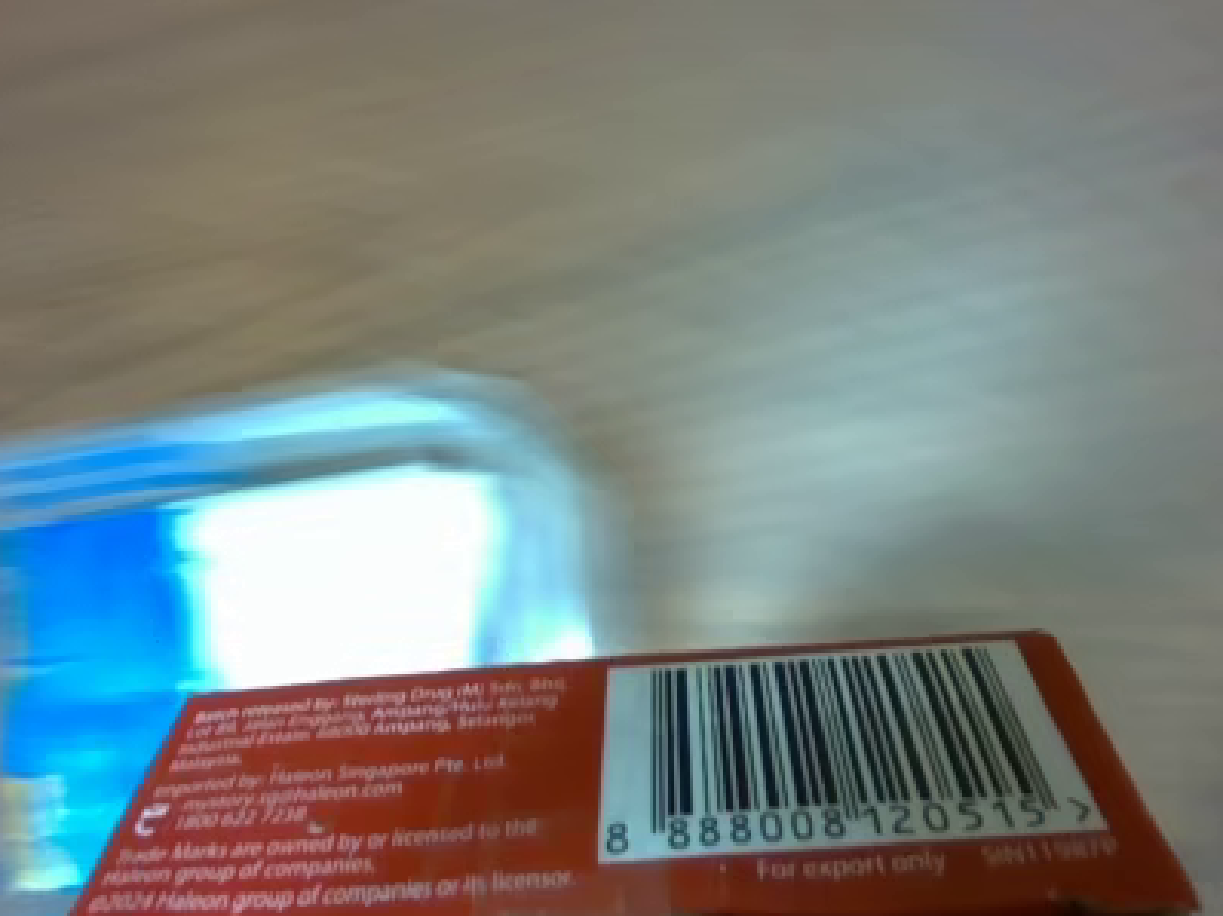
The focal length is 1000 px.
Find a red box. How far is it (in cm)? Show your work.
Location: (780, 874)
Edges: (99, 866), (1178, 866)
Span in pixels = 1178 - 99 = 1079 px
Actual span ≈ 7.4 cm
Depth = focal length * actual span / span in pixels = 1000 * 7.4 / 1079 = 6.9 cm
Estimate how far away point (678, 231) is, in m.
0.290
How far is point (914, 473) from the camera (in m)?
0.273
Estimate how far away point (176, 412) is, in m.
0.332
